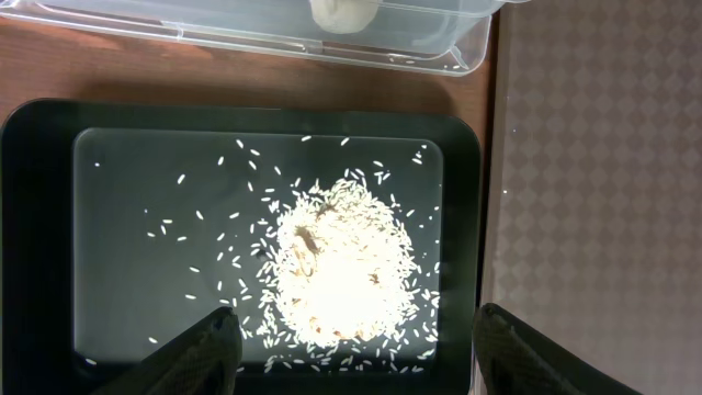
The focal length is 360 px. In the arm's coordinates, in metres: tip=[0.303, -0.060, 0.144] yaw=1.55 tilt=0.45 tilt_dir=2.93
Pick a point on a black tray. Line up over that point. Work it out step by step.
Black tray: at (42, 274)
Where the gripper would land: (332, 245)
Gap right in the picture ≈ -0.177 m
Gap up in the picture ≈ -0.015 m
Picture right, in the arm's axes = (cos(yaw), sin(yaw)) = (cos(1.55), sin(1.55)) = (0.021, 1.000)
Picture up, in the arm's axes = (-sin(yaw), cos(yaw)) = (-1.000, 0.021)
Move = gap right * picture right + gap up * picture up = -0.177 * (0.021, 1.000) + (-0.015) * (-1.000, 0.021) = (0.011, -0.177) m
Target = tip + move = (0.303, -0.060) + (0.011, -0.177) = (0.314, -0.237) m
Distance to move = sqrt(0.011^2 + (-0.177)^2) = 0.177 m
Lined up before the move (within 0.02 m)? 0.177 >= 0.02, so no
